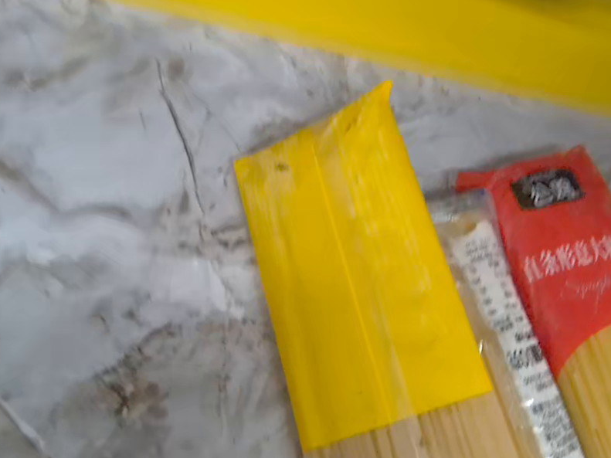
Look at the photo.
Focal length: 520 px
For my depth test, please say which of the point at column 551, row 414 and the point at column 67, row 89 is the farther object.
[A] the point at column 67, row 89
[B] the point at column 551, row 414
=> [A] the point at column 67, row 89
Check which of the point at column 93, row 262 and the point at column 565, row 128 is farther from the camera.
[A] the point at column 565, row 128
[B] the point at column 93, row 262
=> [A] the point at column 565, row 128
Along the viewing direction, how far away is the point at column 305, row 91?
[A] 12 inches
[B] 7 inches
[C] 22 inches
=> [A] 12 inches
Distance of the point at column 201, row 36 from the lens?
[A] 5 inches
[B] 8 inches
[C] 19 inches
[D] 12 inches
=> [D] 12 inches
